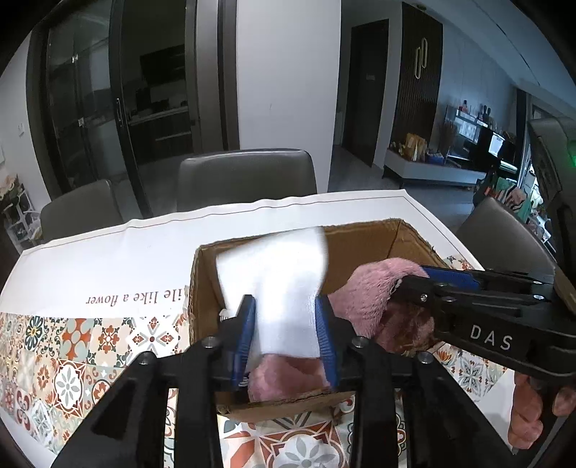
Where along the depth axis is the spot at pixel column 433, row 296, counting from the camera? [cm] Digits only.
9.3
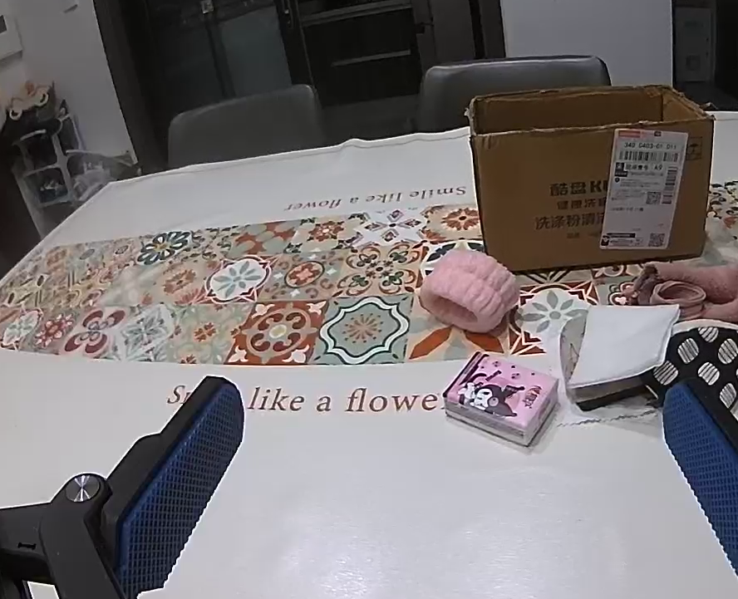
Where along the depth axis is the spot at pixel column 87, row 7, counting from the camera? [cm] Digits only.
161.9
